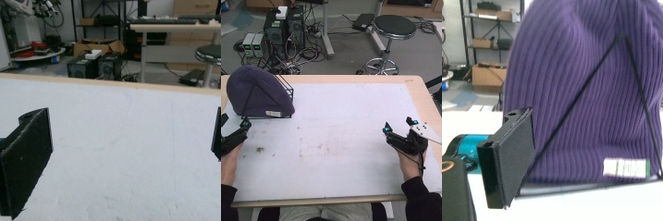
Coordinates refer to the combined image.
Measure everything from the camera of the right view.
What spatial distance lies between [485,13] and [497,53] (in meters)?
0.541

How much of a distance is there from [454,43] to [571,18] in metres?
3.271

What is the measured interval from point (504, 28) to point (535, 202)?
316.3cm

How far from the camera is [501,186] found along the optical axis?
2.89 inches

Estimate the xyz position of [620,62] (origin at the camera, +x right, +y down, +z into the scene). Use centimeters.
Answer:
(6.9, -4.8, 19.5)

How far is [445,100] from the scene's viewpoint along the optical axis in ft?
7.406

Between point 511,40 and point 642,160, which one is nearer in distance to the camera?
point 642,160

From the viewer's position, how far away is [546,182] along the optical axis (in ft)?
0.774

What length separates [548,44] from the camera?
16.2 cm

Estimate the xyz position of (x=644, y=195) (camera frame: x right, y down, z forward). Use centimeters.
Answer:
(11.0, 10.3, 22.6)

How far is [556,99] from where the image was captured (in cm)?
19.1

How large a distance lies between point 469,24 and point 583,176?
3219 millimetres

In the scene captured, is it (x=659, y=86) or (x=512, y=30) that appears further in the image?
(x=512, y=30)

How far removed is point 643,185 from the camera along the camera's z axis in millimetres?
242

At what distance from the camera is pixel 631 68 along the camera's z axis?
197 mm

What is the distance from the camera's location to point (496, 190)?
2.90 inches
